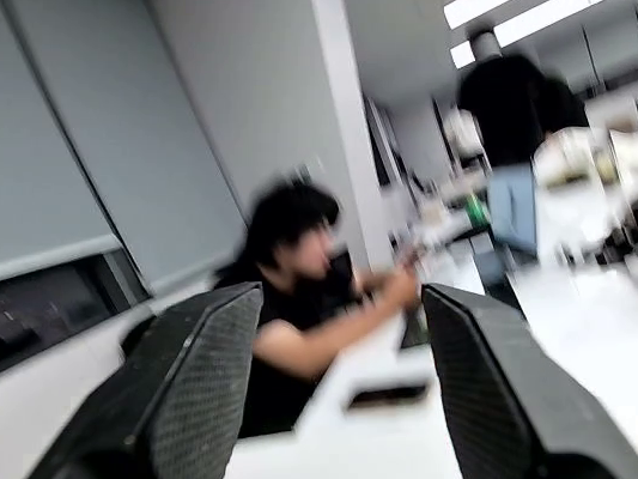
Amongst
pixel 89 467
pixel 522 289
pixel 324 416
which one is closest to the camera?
pixel 89 467

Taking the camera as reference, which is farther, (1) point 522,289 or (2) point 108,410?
(1) point 522,289

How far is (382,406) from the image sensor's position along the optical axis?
0.557 m

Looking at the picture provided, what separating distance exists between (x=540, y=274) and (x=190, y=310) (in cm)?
94.8

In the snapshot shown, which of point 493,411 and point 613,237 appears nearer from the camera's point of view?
point 493,411

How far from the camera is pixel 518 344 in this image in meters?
0.061

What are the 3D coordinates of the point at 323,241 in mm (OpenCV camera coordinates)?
(13, 6, 941)

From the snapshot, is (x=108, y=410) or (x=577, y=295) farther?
(x=577, y=295)

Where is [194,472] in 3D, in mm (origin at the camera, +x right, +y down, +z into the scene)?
(-22, 41, 63)

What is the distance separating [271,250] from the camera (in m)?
0.940

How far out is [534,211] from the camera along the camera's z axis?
82.3 cm

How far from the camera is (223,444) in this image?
7.4 centimetres

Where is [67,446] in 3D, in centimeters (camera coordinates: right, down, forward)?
(-3.5, 2.9, 5.0)

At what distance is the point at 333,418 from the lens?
22.79 inches

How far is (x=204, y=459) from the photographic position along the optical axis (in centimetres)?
6.6

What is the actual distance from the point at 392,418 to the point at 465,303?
51.4cm

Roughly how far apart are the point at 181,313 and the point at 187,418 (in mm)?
22

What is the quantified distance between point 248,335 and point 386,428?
493mm

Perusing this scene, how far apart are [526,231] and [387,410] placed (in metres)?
0.587

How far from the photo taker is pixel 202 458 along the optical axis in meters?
0.066

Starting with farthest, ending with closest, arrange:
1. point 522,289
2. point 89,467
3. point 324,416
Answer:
point 522,289, point 324,416, point 89,467

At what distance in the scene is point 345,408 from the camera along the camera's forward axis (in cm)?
59.2

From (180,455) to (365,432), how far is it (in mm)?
521
